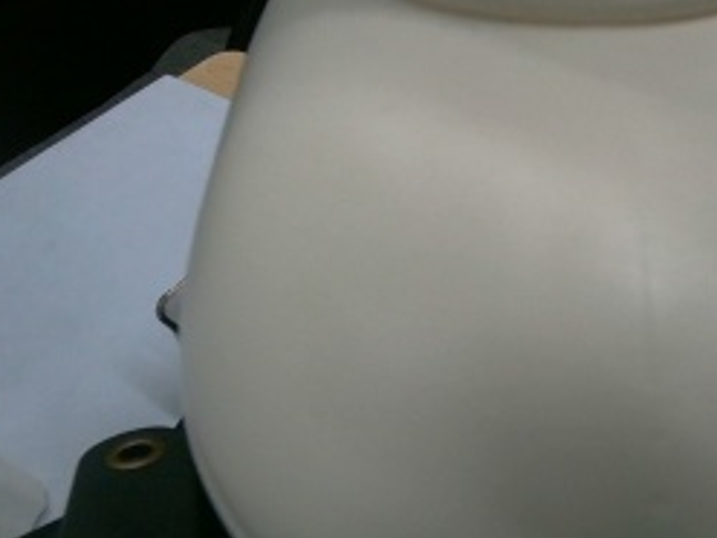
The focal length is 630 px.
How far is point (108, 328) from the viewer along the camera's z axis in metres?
0.391

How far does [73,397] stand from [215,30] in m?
1.352

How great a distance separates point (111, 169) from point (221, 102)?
0.103 meters

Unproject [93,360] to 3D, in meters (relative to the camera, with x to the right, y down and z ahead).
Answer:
(-0.149, 0.053, 0.377)

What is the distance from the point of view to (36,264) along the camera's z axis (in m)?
0.433

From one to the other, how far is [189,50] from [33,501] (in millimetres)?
1381

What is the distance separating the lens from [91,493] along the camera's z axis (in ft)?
0.238

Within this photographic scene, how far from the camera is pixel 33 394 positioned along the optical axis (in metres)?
0.366

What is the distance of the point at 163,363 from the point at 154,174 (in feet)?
0.552

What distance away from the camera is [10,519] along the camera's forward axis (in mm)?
305

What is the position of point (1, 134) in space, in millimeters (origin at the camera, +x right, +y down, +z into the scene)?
(-663, -251, 1276)

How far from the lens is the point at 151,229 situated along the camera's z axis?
443 millimetres

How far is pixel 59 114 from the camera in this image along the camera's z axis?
1.345 metres

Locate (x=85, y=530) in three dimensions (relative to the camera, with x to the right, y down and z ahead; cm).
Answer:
(-2.8, 2.7, 6.7)

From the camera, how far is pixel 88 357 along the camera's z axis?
379 millimetres

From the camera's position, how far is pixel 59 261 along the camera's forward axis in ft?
1.417
